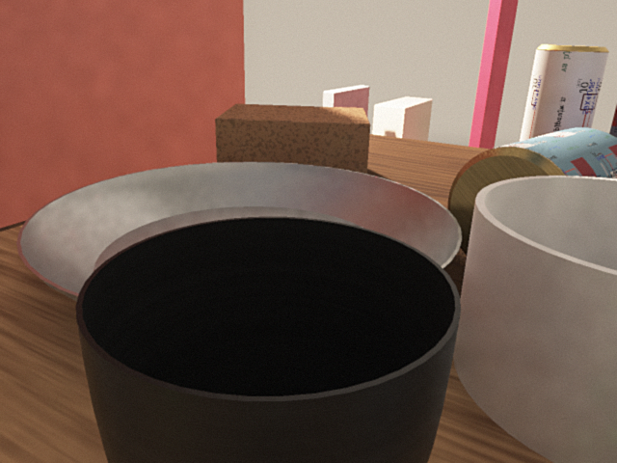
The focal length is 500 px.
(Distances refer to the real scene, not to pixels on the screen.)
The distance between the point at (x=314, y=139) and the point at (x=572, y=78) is 0.27 metres.
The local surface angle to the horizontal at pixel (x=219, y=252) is 89°.
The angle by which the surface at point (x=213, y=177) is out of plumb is 45°.
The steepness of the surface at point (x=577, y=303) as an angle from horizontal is 90°.
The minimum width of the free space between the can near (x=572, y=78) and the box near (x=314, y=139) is 0.18 metres.
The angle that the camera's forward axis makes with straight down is 69°.
